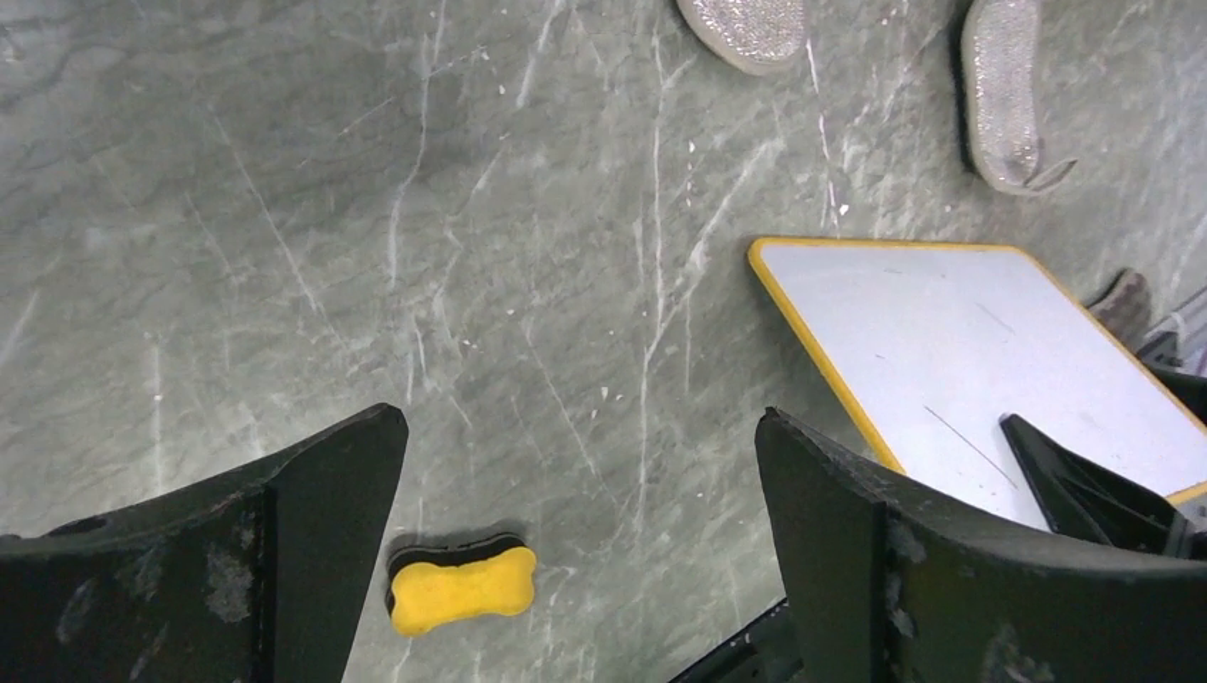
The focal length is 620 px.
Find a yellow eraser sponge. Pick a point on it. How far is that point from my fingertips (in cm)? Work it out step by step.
Where the fingertips would meet: pixel (576, 417), depth ~ 14.9 cm
Yellow eraser sponge: pixel (463, 586), depth ~ 30.2 cm
Forward = object depth - fingertip depth = 30.2 - 14.9 = 15.3 cm
Right of the fingertips ~ -6.2 cm
Down from the fingertips ~ 10.2 cm
Distance = sqrt(forward**2 + right**2 + down**2) = sqrt(15.3**2 + (-6.2)**2 + 10.2**2) = 19.4 cm
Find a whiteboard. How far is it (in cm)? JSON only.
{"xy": [982, 356], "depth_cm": 37.1}
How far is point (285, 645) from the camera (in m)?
0.09
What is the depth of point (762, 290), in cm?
38.4
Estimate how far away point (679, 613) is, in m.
0.40
